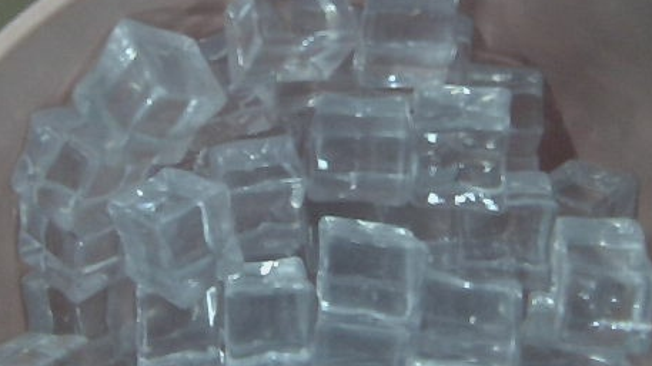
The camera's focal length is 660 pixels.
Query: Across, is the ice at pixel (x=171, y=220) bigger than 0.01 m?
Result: Yes
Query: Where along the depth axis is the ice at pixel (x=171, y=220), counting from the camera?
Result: It's about 0.154 m away.
